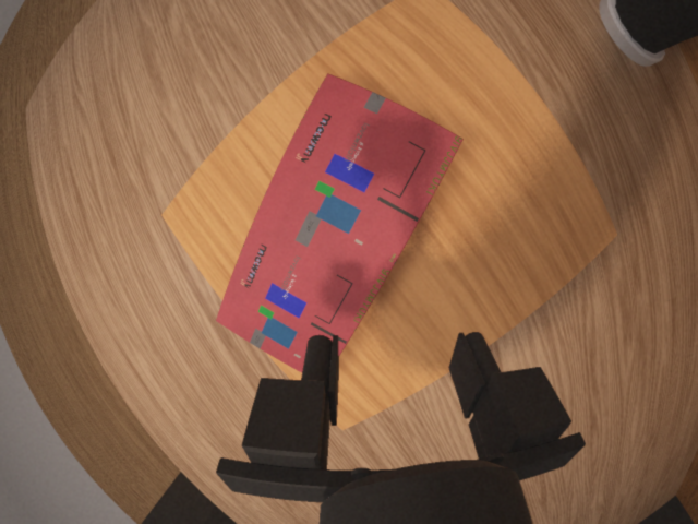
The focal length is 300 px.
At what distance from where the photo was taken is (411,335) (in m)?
0.245

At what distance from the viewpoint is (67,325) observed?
4.331 ft

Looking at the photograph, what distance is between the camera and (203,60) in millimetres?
218

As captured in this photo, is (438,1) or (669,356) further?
(669,356)

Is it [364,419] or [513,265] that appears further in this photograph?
[364,419]

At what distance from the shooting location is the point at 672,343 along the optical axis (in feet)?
0.663

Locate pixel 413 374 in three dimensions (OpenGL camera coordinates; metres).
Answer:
(0.059, -0.103, -0.253)

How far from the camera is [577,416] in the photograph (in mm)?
239

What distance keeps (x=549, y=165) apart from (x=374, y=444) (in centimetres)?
32.0

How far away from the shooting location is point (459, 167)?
0.211m

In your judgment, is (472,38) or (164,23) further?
(164,23)

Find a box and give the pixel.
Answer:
(334,219)

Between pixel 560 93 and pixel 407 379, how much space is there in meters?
0.294

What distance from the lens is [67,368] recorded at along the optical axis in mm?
1446

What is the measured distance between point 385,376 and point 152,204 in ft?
0.946

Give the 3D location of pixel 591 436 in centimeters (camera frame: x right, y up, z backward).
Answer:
(31.1, -22.3, -24.2)

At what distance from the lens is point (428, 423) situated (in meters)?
0.263

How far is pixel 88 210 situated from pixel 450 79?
43.1 cm
